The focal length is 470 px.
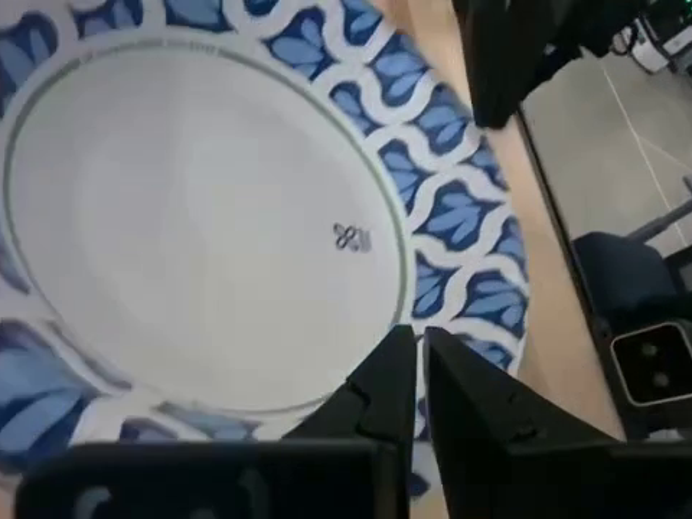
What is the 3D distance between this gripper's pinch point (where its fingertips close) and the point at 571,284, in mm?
243

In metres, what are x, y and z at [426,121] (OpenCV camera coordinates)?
(0.034, -0.058, 0.195)

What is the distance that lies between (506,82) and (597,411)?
0.681 feet

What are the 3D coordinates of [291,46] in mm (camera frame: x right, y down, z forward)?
(-21, -84, 186)

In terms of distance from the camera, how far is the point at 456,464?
2.92 inches

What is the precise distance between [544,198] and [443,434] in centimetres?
29.8

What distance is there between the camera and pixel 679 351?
255mm

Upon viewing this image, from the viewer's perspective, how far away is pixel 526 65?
156 millimetres

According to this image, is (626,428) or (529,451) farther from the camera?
(626,428)

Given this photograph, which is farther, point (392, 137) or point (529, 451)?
point (392, 137)

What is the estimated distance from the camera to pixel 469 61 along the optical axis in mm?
168

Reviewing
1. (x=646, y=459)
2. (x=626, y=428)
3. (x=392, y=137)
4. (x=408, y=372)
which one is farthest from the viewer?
(x=626, y=428)

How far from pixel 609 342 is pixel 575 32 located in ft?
1.509

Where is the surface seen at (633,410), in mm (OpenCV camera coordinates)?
(175, 92, 270)

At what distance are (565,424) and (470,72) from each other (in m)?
0.141

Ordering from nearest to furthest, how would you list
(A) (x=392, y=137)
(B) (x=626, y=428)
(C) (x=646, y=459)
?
(C) (x=646, y=459) < (A) (x=392, y=137) < (B) (x=626, y=428)

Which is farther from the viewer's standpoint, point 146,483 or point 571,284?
point 571,284

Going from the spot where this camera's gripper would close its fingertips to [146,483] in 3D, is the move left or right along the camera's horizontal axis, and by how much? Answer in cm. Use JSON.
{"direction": "left", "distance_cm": 3.3}

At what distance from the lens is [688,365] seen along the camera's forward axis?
25.0cm

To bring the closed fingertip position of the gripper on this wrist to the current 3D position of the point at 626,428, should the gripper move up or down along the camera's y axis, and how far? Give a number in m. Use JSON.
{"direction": "down", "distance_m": 0.085}

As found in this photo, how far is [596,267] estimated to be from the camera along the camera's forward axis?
107.0 cm

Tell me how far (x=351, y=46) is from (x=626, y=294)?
104.0cm

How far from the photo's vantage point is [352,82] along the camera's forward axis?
19.2cm

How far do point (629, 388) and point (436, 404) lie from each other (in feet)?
0.809

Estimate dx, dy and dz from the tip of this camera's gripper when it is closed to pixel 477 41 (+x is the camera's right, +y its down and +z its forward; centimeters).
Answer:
(2.7, -9.4, 4.8)

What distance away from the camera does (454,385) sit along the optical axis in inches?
2.91

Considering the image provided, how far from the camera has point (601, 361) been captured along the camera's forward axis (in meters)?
0.290
